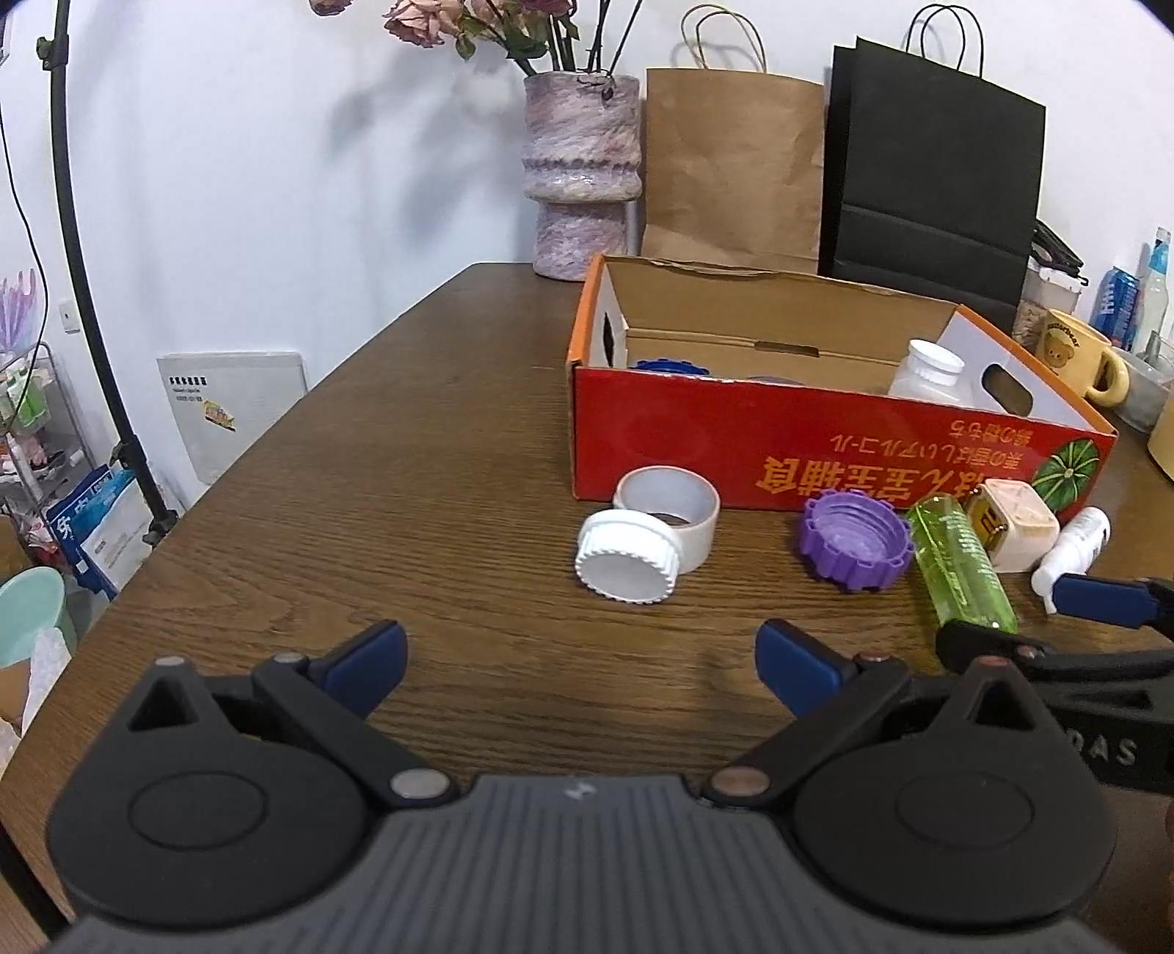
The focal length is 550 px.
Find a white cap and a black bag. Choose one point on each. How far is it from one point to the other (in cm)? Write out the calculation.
White cap: at (627, 558), depth ≈ 19.4 cm
Black bag: at (932, 162), depth ≈ 42.8 cm
Offset in the image plane ≈ 52.9 cm
Depth offset = 42.8 − 19.4 = 23.4 cm
Distance = √(offset in the image plane² + depth offset²) = √(52.9² + 23.4²) = 57.8 cm
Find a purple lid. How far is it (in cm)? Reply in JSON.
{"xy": [858, 540], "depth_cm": 22.1}
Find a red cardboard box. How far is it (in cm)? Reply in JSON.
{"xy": [770, 434], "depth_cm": 23.5}
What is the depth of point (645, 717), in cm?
17.6
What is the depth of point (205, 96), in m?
0.567
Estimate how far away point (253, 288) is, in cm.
77.9
